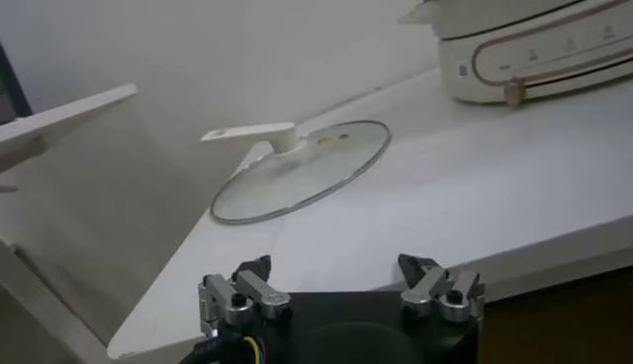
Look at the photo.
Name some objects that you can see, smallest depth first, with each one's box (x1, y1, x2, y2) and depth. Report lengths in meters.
1. white shelf: [108, 69, 633, 364]; 0.233 m
2. white electric cooker: [404, 0, 633, 105]; 0.332 m
3. white shelf: [0, 84, 137, 171]; 0.408 m
4. glass pot lid: [203, 121, 391, 225]; 0.463 m

